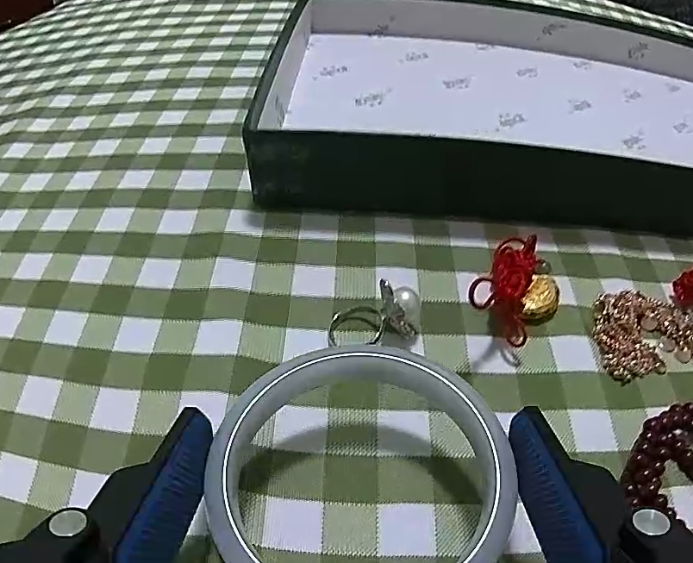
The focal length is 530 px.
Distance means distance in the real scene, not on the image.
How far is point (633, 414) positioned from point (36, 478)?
18.1 cm

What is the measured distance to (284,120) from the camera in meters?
0.26

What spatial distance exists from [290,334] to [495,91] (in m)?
0.20

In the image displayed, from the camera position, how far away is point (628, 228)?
207 millimetres

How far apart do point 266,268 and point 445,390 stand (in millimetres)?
88

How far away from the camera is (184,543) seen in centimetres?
11.7

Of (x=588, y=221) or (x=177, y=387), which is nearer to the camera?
(x=177, y=387)

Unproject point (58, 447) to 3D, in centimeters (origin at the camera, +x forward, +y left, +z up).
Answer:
(13.5, 8.5, -4.8)

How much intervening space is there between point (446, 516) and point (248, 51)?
30.9cm

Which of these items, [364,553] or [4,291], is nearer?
[364,553]

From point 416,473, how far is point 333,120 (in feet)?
0.60

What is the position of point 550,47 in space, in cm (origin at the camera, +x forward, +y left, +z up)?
(34.2, -14.8, 17.2)

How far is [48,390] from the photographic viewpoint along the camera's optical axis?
14.8 centimetres

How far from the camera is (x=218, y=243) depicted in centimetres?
19.6

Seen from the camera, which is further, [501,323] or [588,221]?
[588,221]

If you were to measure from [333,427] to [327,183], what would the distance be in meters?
0.10

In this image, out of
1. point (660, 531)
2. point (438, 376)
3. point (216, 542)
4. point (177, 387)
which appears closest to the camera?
point (660, 531)

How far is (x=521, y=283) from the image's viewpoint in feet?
0.55

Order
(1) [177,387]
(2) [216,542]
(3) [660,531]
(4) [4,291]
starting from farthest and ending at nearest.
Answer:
(4) [4,291] → (1) [177,387] → (2) [216,542] → (3) [660,531]

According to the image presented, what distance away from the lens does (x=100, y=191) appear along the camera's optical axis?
219 millimetres

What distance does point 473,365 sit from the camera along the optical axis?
0.16m

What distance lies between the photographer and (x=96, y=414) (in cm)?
14.4

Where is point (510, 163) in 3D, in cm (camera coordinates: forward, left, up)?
(18.6, -6.0, 4.3)
